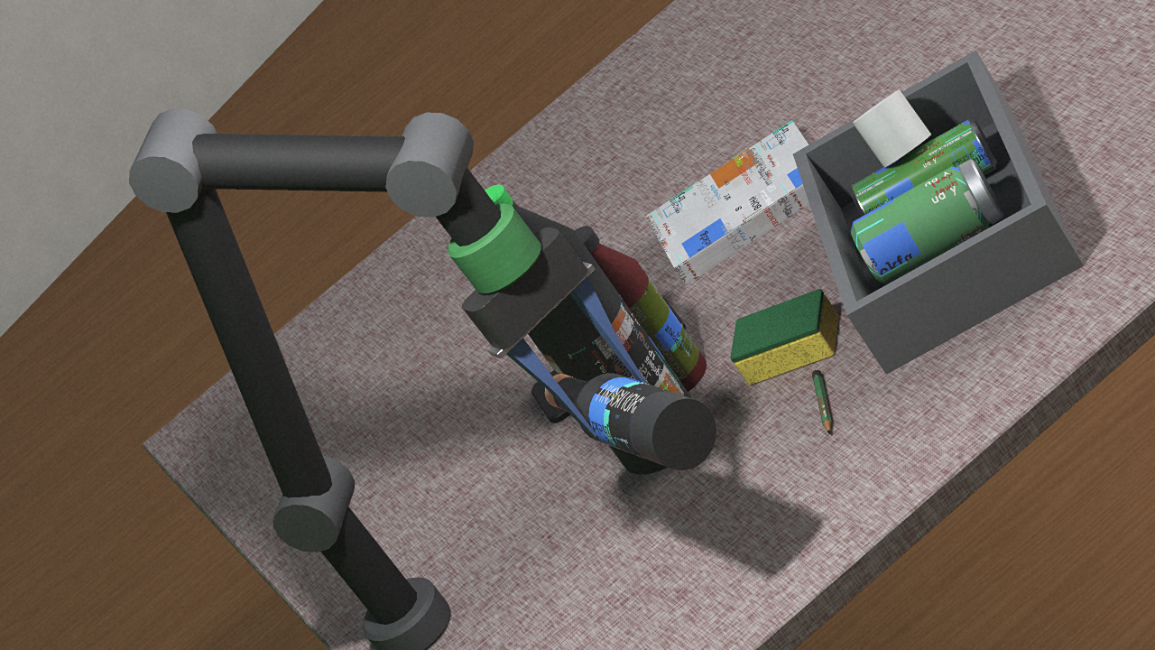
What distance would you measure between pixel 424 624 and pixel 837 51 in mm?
808

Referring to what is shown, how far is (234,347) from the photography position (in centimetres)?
293.2

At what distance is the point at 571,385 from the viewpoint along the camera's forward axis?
9.784 feet

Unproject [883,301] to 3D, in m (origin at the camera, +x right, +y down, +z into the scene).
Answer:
(0.270, -0.021, 3.023)

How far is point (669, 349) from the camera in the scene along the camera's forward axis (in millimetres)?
3191

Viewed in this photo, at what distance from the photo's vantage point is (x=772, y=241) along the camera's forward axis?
333.2 centimetres

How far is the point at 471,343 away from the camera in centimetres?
349.5

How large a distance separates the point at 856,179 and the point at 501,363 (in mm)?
414

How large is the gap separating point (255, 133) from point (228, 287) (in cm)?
312.3

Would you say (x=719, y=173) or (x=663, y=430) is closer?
(x=663, y=430)

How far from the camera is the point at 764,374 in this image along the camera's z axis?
315.3 centimetres

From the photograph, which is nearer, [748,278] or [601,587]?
[601,587]

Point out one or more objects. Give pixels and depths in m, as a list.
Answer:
- bottle [642, 419]: 2.827 m
- jar [926, 221]: 3.109 m

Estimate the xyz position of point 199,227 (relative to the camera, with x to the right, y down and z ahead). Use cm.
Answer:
(-31.4, -8.1, 285.2)

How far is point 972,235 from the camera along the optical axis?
3.122 meters

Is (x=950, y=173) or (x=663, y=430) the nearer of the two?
(x=663, y=430)

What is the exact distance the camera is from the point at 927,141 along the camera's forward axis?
10.750ft

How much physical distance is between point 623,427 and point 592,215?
73.3cm
